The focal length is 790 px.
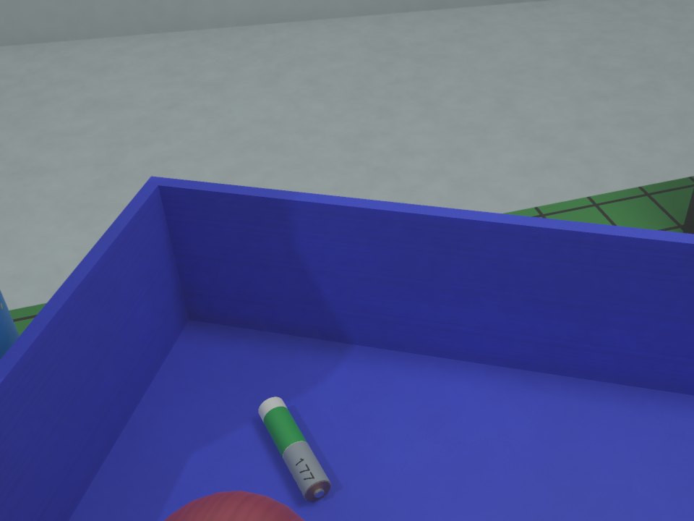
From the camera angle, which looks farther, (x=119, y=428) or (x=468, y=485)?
(x=119, y=428)

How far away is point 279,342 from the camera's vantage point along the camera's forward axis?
34.1 centimetres

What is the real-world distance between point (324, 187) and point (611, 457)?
1402mm

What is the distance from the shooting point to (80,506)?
281mm

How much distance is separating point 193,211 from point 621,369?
180 mm

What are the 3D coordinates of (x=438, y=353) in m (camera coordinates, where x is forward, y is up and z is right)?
(0.329, -0.039, 0.038)

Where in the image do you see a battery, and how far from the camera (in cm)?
[294, 449], 28.3 cm

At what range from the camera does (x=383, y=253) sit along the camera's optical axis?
0.303 meters

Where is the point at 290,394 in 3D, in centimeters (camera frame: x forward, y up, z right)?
(31.8, -5.4, -2.3)

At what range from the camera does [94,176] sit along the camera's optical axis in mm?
1739

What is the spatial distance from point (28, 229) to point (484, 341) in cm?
145.4

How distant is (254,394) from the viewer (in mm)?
318

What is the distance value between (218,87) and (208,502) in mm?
1931

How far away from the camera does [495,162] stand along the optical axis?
1709 millimetres

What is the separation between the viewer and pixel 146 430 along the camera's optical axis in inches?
12.06

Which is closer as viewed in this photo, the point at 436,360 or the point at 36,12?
the point at 436,360

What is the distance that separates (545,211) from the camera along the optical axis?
1.357ft

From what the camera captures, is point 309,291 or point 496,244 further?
point 309,291
